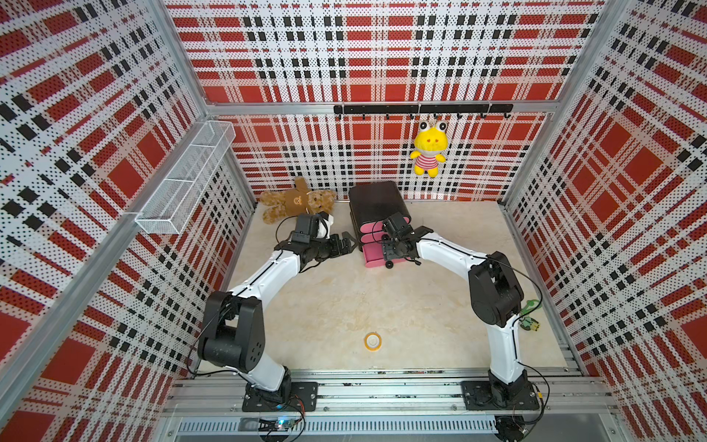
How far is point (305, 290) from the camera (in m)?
0.98
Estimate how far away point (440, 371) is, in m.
0.82
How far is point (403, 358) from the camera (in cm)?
82.5
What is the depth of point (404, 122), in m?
0.99
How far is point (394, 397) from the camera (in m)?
0.76
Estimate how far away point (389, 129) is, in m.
1.01
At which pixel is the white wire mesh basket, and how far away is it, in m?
(172, 204), 0.710 m
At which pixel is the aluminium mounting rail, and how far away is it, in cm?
(351, 393), 76.5 cm
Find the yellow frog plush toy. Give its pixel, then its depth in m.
(430, 139), 0.930 m
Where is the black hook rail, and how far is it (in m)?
(387, 112), 0.900 m
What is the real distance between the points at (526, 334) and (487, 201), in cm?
62.3
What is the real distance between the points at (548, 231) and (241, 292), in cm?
104.4
